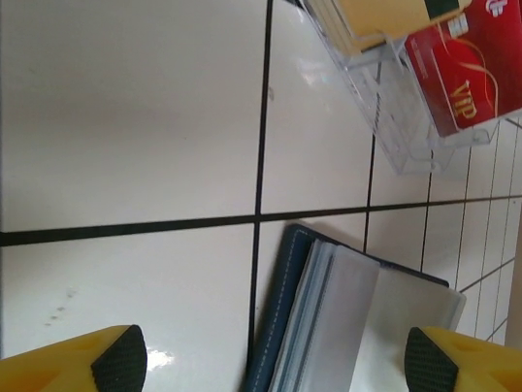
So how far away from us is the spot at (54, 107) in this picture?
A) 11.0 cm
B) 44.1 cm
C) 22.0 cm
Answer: A
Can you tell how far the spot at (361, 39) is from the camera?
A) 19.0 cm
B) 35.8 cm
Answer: A
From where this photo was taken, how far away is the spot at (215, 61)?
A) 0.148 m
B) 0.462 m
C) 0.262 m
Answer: A
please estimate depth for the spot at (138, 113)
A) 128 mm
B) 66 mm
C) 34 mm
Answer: A
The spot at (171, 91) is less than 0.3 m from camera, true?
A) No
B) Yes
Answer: B
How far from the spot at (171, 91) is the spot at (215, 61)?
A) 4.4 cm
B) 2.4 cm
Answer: B
